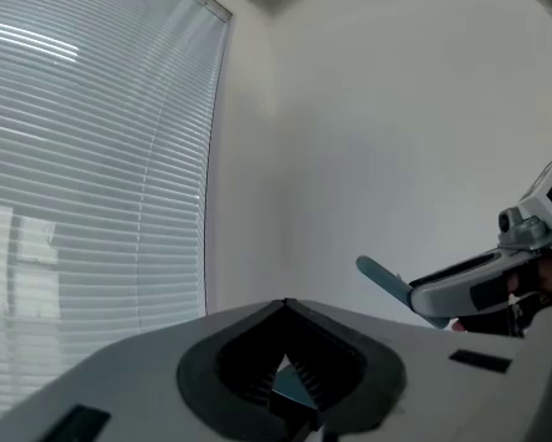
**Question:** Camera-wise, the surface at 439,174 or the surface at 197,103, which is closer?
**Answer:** The surface at 439,174, I think.

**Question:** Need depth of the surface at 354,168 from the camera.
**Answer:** 52.4 cm.

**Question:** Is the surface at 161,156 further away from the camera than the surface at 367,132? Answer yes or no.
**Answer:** No.

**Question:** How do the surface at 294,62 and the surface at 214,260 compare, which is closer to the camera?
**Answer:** Pretty sure it's the surface at 214,260.

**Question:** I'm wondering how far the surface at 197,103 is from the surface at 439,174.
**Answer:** Somewhere around 71.4 cm.

